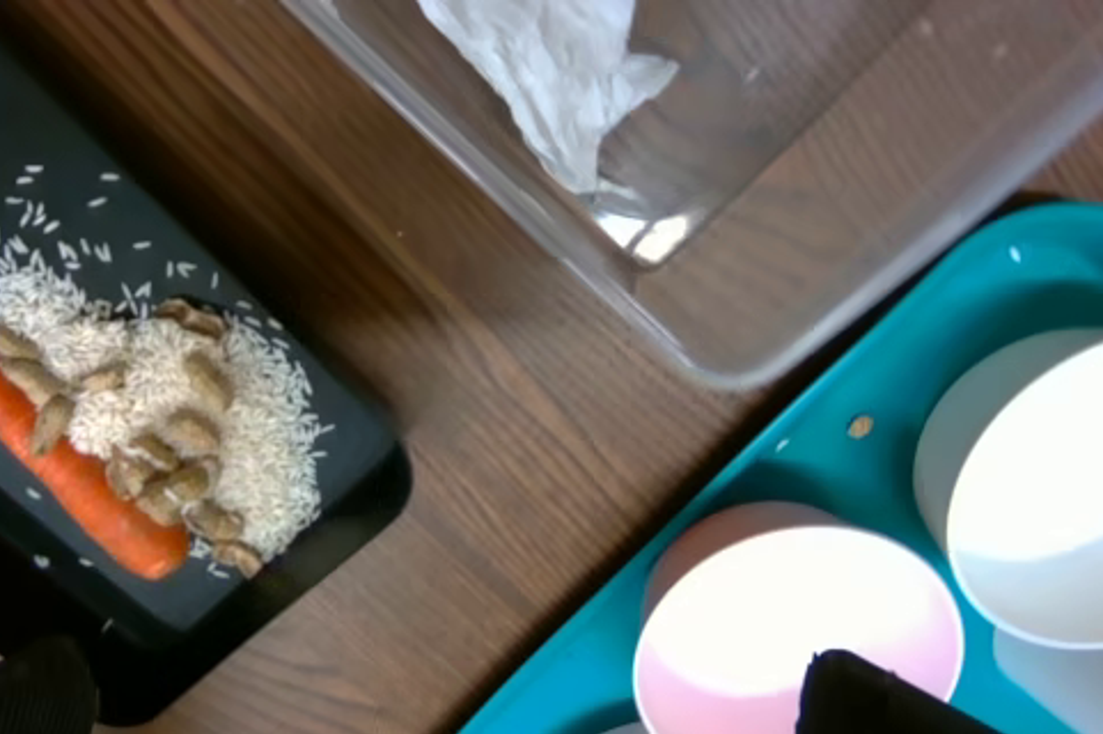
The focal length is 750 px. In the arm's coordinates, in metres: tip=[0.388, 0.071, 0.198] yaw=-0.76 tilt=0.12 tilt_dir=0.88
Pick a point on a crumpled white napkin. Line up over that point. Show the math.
Crumpled white napkin: pixel (551, 83)
Going straight down, the gripper lands at: (454, 331)
Error right in the image ≈ 0.028 m
Error up in the image ≈ 0.084 m
Image right, in the arm's axes = (cos(yaw), sin(yaw)) = (cos(-0.76), sin(-0.76)) = (0.725, -0.689)
Image up, in the arm's axes = (-sin(yaw), cos(yaw)) = (0.689, 0.725)
Move = error right × image right + error up × image up = 0.028 × (0.725, -0.689) + 0.084 × (0.689, 0.725) = (0.078, 0.042) m
New position = tip + move = (0.388, 0.071) + (0.078, 0.042) = (0.466, 0.113) m
Length of the move = √(0.078² + 0.042²) = 0.089 m
Lined up before the move (within 0.02 m)? 0.089 ≥ 0.02, so no
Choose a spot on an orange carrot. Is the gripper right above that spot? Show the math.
Orange carrot: pixel (106, 498)
Going straight down, the gripper lands at: (454, 331)
Error right in the image ≈ -0.131 m
Error up in the image ≈ -0.061 m
Image right, in the arm's axes = (cos(yaw), sin(yaw)) = (cos(-0.76), sin(-0.76)) = (0.725, -0.689)
Image up, in the arm's axes = (-sin(yaw), cos(yaw)) = (0.689, 0.725)
Move = error right × image right + error up × image up = -0.131 × (0.725, -0.689) + (-0.061) × (0.689, 0.725) = (-0.137, 0.046) m
New position = tip + move = (0.388, 0.071) + (-0.137, 0.046) = (0.251, 0.117) m
Length of the move = √((-0.137)² + 0.046²) = 0.145 m
Lined up (within 0.02 m)? 0.145 ≥ 0.02, so no
